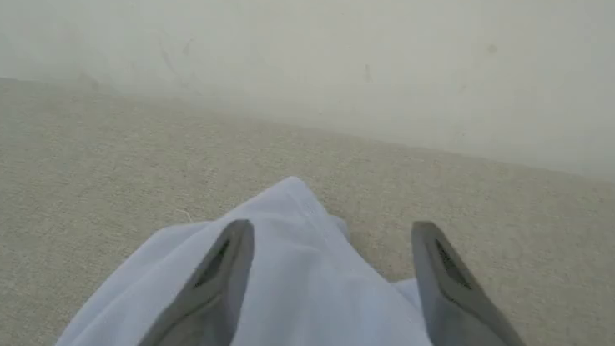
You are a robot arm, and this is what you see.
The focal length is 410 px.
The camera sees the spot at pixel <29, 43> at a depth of 62 cm.
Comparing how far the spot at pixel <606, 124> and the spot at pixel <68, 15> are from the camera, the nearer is the spot at pixel <606, 124>.
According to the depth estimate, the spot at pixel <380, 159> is 36 cm from the camera.
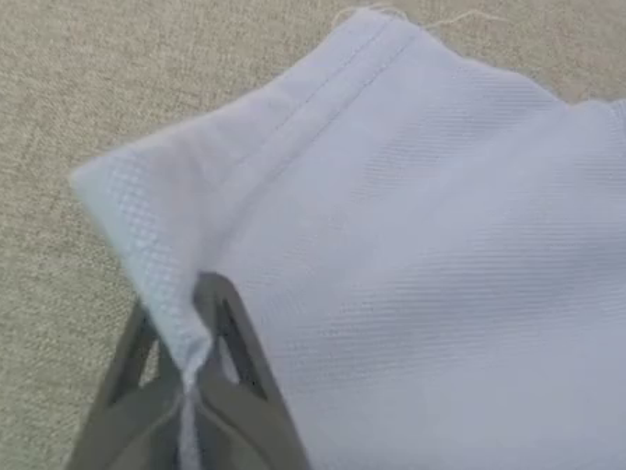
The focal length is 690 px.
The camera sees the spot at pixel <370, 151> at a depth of 17 cm.
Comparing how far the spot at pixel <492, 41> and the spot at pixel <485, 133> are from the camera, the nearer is the spot at pixel <485, 133>.
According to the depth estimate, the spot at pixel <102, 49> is 18 cm from the camera.
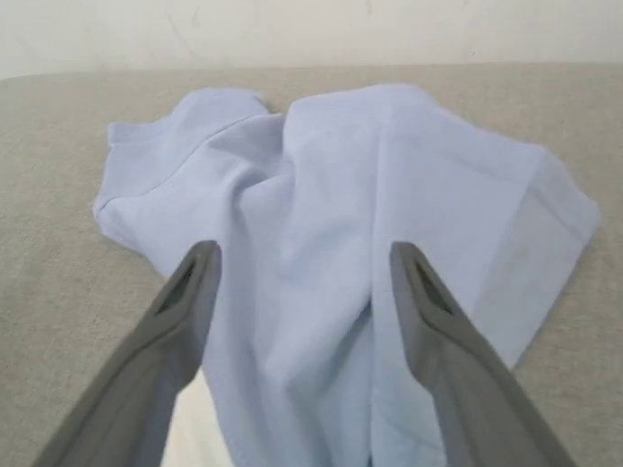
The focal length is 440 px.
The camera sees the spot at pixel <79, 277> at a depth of 28 cm.
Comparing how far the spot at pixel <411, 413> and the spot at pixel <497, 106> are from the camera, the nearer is the spot at pixel <411, 413>.
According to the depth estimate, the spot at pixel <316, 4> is 51 cm from the camera.
